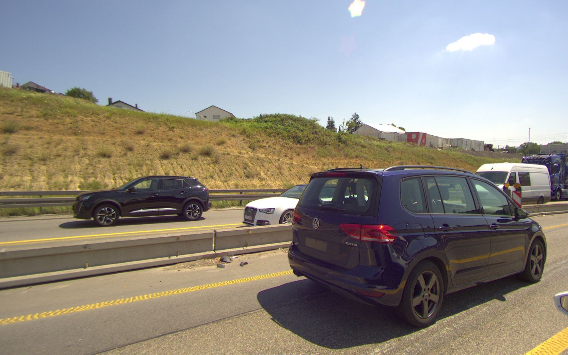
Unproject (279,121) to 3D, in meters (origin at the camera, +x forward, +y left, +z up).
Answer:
(31.91, 0.75, 6.13)

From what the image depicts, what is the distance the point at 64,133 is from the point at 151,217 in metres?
11.8

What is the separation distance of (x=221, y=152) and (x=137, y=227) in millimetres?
14391

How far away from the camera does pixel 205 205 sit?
10499 millimetres

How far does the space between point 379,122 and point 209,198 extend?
53210 mm

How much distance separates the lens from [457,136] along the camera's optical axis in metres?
63.6

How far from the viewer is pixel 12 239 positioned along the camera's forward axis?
6620 mm

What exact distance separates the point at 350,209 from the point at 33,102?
2411 centimetres

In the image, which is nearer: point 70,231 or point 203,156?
point 70,231

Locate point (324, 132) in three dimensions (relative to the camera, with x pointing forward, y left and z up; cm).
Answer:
(3192, -426, 502)

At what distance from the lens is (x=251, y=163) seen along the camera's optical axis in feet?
73.6

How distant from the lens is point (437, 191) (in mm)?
3330

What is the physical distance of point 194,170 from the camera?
63.1 feet

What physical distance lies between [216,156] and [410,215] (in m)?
19.2

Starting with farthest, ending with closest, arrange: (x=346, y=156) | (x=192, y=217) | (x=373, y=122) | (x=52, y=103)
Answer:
(x=373, y=122) > (x=346, y=156) > (x=52, y=103) > (x=192, y=217)

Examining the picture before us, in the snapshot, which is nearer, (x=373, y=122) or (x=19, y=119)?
(x=19, y=119)

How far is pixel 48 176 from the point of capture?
1443cm

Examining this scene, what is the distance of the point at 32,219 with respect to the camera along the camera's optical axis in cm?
953

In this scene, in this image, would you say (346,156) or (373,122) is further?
(373,122)

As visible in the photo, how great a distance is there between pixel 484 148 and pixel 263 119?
6112cm

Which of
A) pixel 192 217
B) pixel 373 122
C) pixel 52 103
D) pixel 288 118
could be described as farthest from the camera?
pixel 373 122

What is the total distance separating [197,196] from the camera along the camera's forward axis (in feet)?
34.1

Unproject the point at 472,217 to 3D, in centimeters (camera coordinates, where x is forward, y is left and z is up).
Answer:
(370, -236, -46)
